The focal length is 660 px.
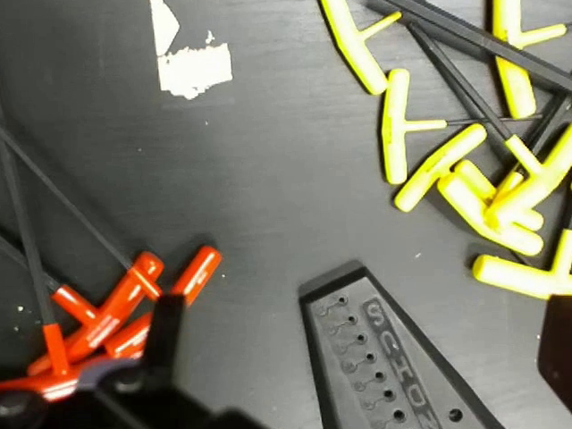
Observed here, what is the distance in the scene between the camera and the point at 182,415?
0.100 meters

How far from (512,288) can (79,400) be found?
0.446 meters

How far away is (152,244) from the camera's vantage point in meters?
0.477

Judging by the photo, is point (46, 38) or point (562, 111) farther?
point (562, 111)

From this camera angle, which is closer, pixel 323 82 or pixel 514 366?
pixel 323 82

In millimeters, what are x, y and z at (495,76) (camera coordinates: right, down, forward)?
(148, -98, 485)

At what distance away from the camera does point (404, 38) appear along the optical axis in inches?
18.45

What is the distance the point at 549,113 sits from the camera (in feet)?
1.617

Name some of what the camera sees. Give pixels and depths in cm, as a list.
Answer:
- black sloped key holder (391, 374): 49.6 cm

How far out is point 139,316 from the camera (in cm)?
47.5

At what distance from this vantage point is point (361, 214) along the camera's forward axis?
0.494m

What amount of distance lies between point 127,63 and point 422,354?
30.1 centimetres

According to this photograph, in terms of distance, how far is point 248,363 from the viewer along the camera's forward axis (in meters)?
0.508

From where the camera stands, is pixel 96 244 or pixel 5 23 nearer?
pixel 5 23

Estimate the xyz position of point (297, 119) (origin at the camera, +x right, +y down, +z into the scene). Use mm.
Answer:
(7, -67, 471)

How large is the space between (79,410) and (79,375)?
1.183 feet

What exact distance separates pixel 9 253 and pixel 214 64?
0.196 metres

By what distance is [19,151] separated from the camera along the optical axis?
426mm
